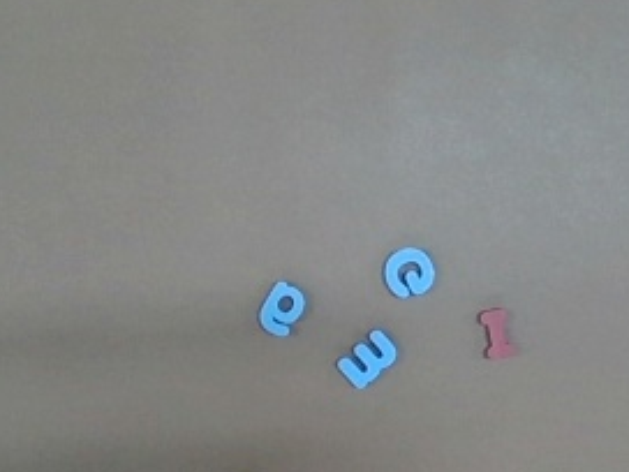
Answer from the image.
(1) What distance separates the spot at pixel x=84, y=297 from the camera (millimeters)?
Solution: 595 millimeters
(2) How far apart, point to point, are the spot at pixel x=417, y=327 and the spot at pixel x=602, y=52 (millimeters)?
Solution: 211 millimeters
(3) Find the distance between the spot at pixel x=417, y=327 and the camera. Report lengths in millimeters.
Solution: 580 millimeters
(4) Say the depth of the spot at pixel x=324, y=392. Report lengths in millimeters.
Solution: 585 millimeters
(5) camera to the spot at pixel x=412, y=183 distance pls
Report lengths in millimeters.
Solution: 579 millimeters
(6) Distance, the spot at pixel x=84, y=297 to the spot at pixel x=385, y=269 (millimeters)?
Solution: 195 millimeters
(7) distance from camera to the spot at pixel x=385, y=269 (millimeters)?
Solution: 580 millimeters
